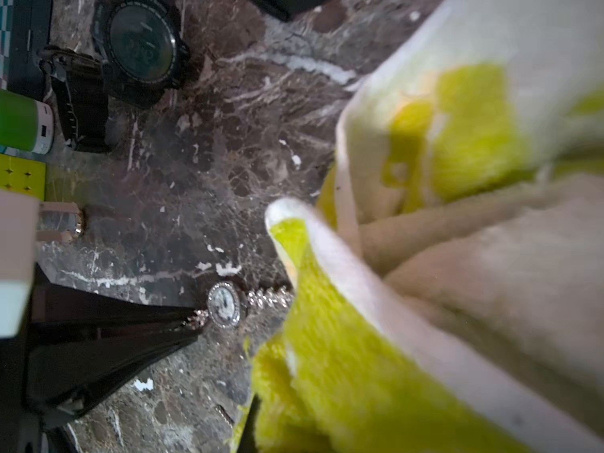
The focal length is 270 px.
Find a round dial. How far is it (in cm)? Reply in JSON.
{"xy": [141, 37], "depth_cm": 16.1}
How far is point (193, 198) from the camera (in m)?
0.179
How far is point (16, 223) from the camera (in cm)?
7.3
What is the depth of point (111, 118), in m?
0.250
